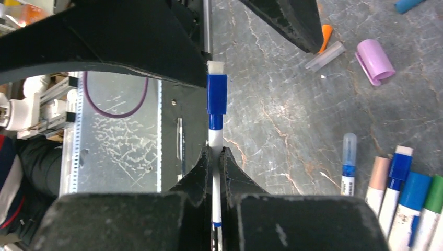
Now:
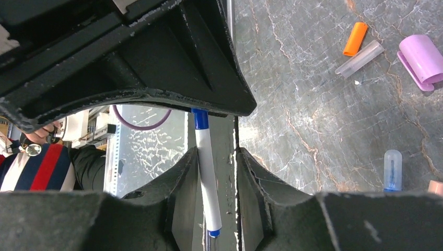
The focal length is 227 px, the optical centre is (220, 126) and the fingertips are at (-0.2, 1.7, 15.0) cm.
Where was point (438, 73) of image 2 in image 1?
[384, 72]
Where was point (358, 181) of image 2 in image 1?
[321, 160]
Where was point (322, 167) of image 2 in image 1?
[292, 149]
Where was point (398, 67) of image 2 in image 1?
[356, 65]
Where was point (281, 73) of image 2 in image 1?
[256, 66]
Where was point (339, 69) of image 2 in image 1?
[308, 64]
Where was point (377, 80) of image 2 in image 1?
[339, 75]
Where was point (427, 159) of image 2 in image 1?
[374, 140]
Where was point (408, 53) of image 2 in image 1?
[363, 54]
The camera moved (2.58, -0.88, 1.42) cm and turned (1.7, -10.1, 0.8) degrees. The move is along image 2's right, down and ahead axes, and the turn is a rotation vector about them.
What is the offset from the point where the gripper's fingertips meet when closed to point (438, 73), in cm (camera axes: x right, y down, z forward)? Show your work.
In image 1: (384, 72)
Lens distortion: small, but the shift is too small to rely on once the turn is undone
Depth ≈ 16.5 cm
Right of the camera ≈ 16.0 cm
Down from the camera ≈ -3.8 cm
Offset = (right, down, depth) − fingertips = (16.0, -3.8, 16.5) − (-0.2, 1.7, 15.0) = (16.2, -5.5, 1.5) cm
Between the fingers? no
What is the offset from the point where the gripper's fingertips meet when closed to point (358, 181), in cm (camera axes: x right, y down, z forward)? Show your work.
In image 1: (321, 160)
Lens distortion: small
Without the rotation = (321, 160) rotated by (-1.7, 10.1, -0.8) degrees = (375, 169)
Parallax in x = 375 − 358 = 17 px
Pixels from centre = 375 − 220 = 155 px
Depth = (focal length × move right − pixels from centre × move ahead) / parallax = (227 × 2.58 − 155 × 1.42) / 17 = (585.66 − 220.1) / 17 = 365.56 / 17 = 21.5 cm
Right of the camera ≈ 13.2 cm
Down from the camera ≈ 5.3 cm
Offset = (right, down, depth) − fingertips = (13.2, 5.3, 21.5) − (-0.2, 1.7, 15.0) = (13.4, 3.6, 6.5) cm
Between the fingers? no
